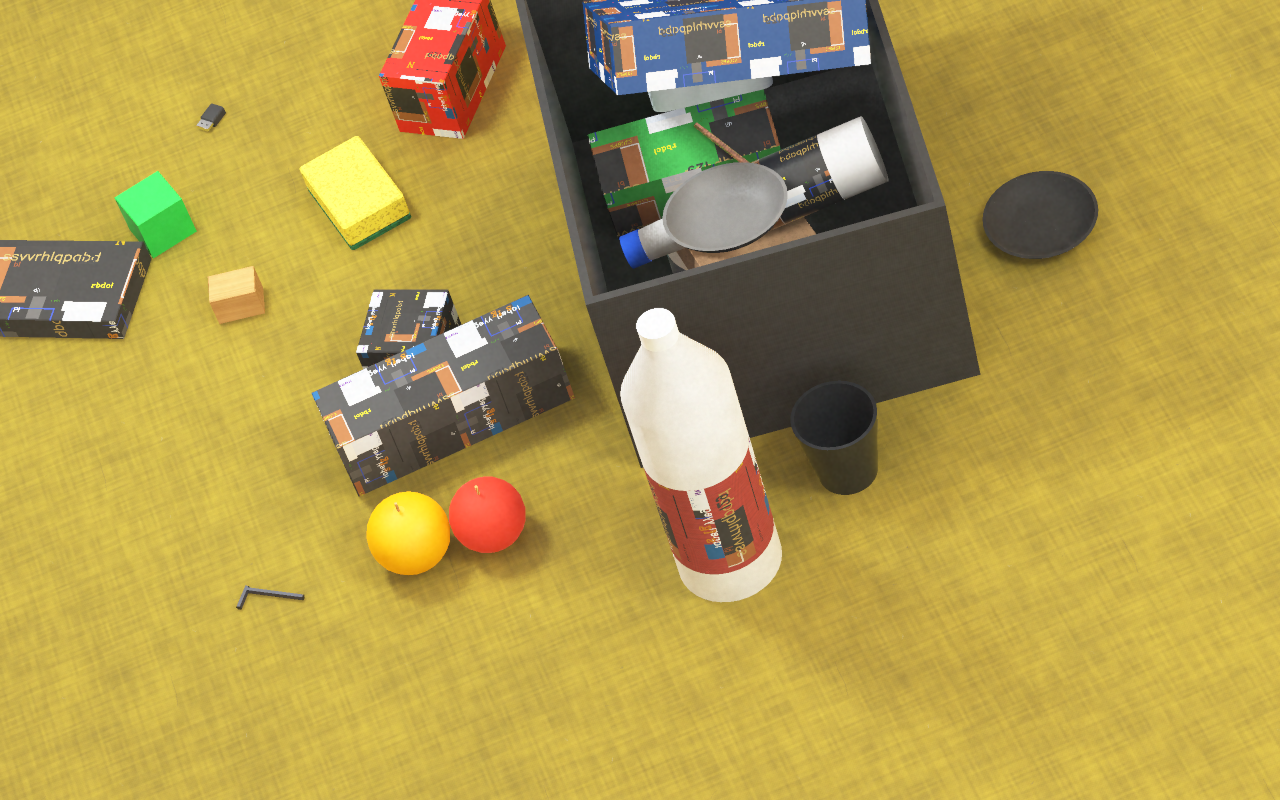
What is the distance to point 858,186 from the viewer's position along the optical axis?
2.951 meters

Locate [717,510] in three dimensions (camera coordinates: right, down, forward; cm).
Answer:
(6.2, 8.8, 278.5)

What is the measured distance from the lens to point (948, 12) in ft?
10.648

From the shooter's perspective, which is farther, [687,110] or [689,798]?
[687,110]

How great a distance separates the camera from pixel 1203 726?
8.906 ft

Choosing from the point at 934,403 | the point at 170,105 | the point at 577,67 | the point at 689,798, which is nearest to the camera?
the point at 689,798

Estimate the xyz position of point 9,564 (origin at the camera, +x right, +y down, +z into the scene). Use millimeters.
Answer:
(-552, 144, 3064)

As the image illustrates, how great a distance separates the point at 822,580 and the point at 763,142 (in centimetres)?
42.4

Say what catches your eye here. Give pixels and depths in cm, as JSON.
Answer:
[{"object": "block", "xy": [236, 294], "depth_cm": 316.4}, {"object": "cup", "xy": [838, 435], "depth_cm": 294.1}]

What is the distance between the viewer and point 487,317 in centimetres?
303.3

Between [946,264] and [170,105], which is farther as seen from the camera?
[170,105]

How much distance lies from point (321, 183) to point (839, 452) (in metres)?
0.634

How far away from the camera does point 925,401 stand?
9.738ft

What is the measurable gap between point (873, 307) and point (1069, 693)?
36.3cm

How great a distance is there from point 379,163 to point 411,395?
12.67 inches

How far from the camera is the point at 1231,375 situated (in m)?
2.919

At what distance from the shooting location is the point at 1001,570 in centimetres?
284.4

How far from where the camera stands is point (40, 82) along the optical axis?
343.9cm
